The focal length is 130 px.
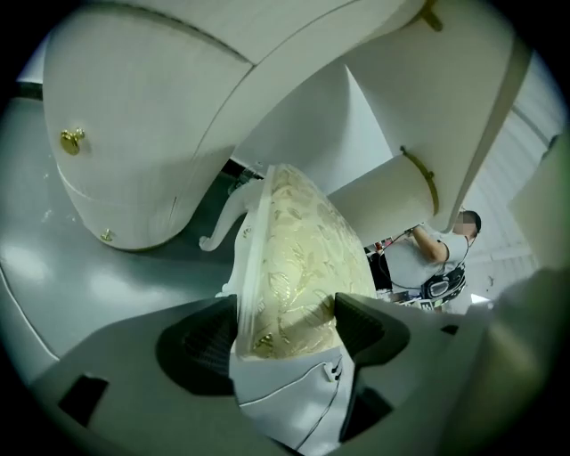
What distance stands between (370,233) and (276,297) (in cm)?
52.3

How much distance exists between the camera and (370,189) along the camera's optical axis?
0.436m

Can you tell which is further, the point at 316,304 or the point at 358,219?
the point at 358,219

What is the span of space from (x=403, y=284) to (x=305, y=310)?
1.250 metres

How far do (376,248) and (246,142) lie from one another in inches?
51.22

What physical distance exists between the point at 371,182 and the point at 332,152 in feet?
1.049

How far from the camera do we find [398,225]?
420 millimetres

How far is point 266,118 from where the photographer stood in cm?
45.8

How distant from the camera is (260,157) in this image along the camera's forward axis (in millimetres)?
625

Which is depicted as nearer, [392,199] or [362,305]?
[362,305]

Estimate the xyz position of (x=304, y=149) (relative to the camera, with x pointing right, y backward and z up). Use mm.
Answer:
(96, -619, 399)

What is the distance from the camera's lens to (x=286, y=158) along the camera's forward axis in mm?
658

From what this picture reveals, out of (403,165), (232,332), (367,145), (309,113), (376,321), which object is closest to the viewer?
(376,321)

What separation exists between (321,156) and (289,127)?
0.237 meters

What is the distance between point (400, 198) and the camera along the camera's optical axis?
1.230 feet

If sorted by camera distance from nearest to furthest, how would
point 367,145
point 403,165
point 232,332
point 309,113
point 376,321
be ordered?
1. point 376,321
2. point 232,332
3. point 403,165
4. point 309,113
5. point 367,145

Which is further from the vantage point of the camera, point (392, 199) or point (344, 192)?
point (344, 192)

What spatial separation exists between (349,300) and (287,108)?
2.079ft

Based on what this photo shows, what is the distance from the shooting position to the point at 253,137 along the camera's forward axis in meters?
0.526

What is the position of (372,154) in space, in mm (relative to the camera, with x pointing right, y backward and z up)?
(510, -647, 430)

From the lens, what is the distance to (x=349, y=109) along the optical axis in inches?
17.57

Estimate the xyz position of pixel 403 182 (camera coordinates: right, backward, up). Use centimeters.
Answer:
(40.4, -35.8, 15.7)

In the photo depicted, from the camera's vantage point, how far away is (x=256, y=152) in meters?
0.599
